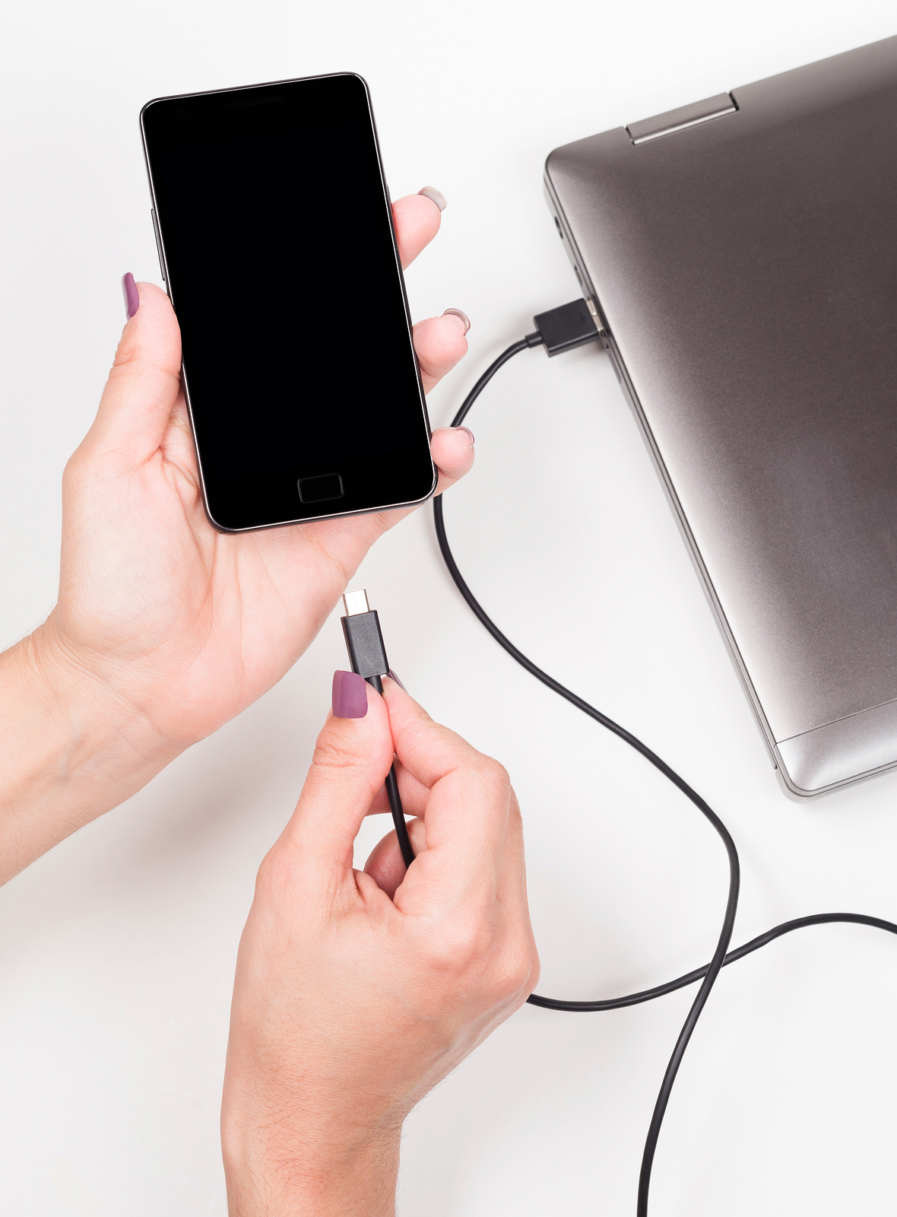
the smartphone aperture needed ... 64 mm.
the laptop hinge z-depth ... 376 mm.
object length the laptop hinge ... 35 mm.
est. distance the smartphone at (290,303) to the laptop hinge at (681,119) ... 143 mm.
